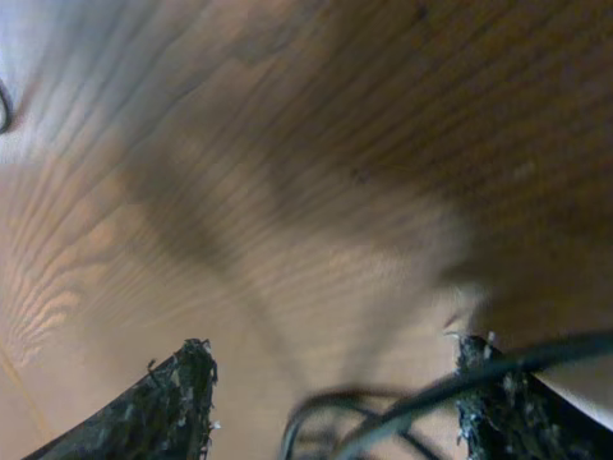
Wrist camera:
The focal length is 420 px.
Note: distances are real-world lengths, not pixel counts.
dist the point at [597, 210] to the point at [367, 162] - 49 mm
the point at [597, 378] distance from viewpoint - 82 mm
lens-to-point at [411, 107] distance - 87 mm
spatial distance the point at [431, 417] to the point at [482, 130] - 82 mm
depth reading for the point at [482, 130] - 79 mm
